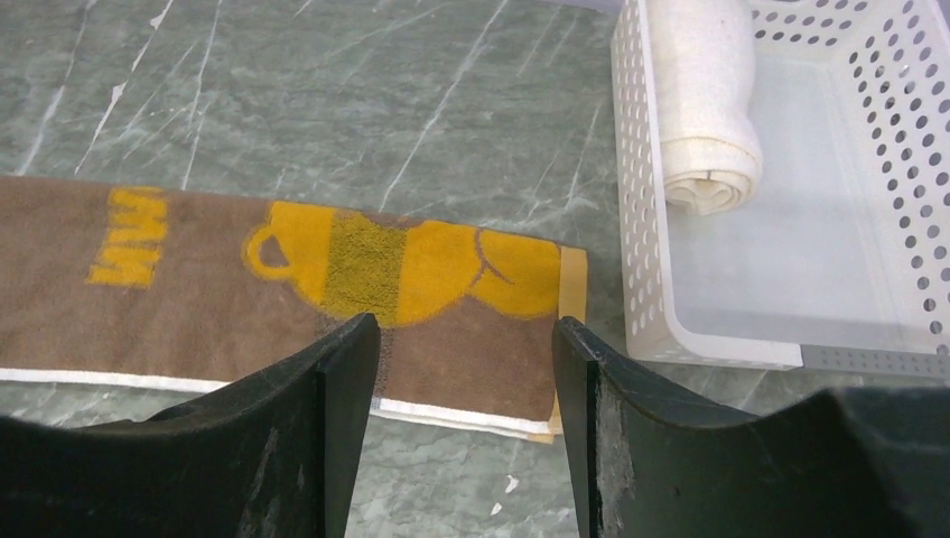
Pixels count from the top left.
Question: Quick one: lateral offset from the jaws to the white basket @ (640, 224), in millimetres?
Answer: right by 98 millimetres

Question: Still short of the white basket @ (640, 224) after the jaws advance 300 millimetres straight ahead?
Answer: no

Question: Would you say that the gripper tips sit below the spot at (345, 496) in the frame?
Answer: no

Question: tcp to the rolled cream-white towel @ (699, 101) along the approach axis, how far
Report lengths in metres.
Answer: approx. 0.192 metres

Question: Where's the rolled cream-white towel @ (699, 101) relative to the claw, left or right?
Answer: right

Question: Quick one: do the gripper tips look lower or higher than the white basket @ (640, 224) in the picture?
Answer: lower

